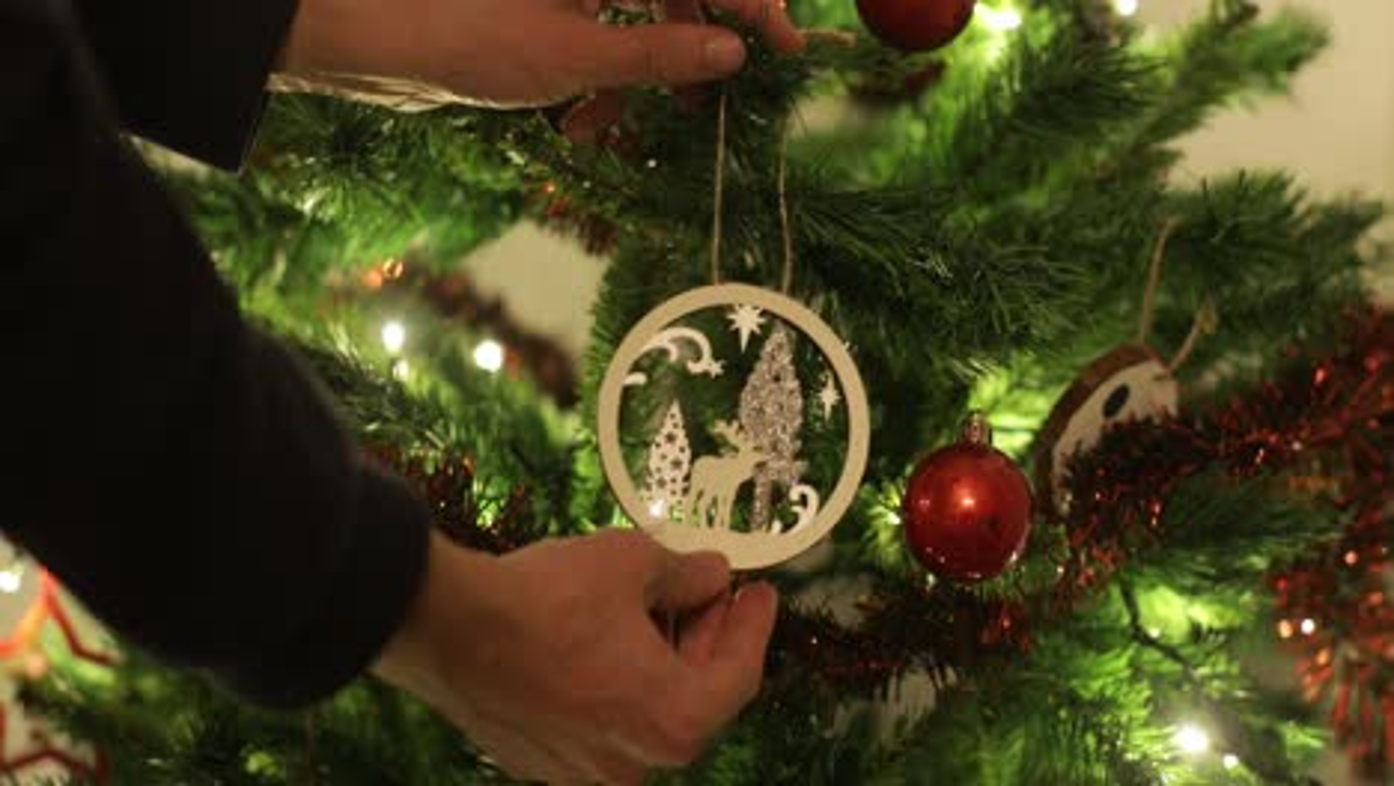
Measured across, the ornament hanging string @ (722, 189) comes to 25 millimeters.
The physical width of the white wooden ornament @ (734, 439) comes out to 92 millimeters.
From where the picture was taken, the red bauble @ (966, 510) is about 720 millimeters away.
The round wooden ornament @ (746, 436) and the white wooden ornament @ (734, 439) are 4 millimeters apart.
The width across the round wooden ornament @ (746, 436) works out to 89 millimeters.
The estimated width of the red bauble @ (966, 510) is 52 millimeters.
